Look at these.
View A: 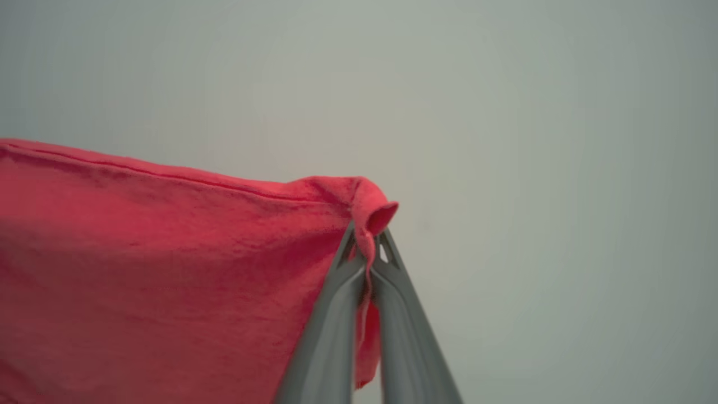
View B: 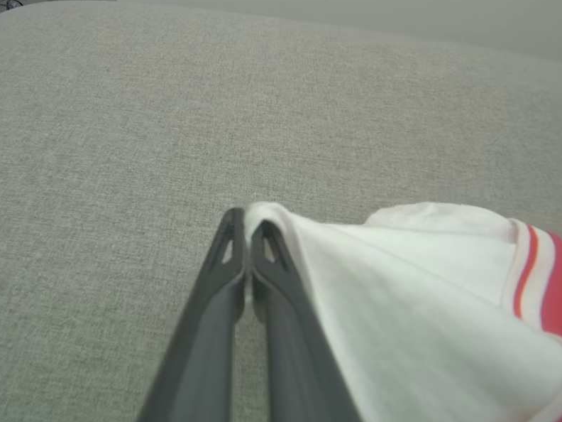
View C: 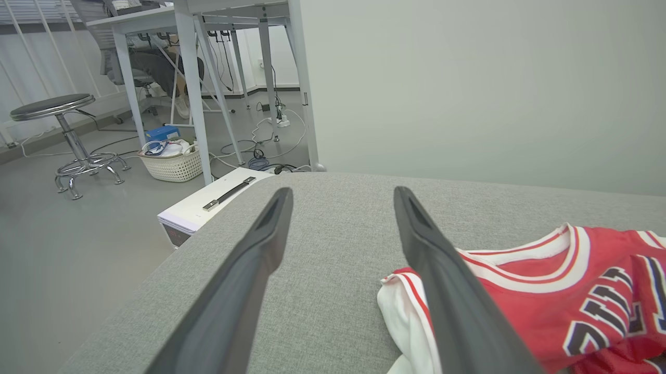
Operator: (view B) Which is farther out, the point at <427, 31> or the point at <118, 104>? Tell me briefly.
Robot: I'd go with the point at <427, 31>.
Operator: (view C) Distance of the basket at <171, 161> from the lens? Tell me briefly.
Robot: I'd say 119.5 centimeters.
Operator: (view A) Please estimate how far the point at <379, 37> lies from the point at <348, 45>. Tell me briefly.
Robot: roughly 4.0 centimeters
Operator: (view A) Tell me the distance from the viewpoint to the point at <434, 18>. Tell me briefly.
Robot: Looks like 34.0 centimeters.
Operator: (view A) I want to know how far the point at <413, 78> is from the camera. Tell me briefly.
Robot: Maybe 34.5 centimeters.
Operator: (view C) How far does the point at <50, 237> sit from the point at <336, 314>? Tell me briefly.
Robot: Somewhere around 146.9 centimeters.
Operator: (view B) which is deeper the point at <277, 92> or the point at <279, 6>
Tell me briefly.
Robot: Farther: the point at <279, 6>
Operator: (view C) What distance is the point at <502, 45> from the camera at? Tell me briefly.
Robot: I'd estimate 47.7 centimeters.
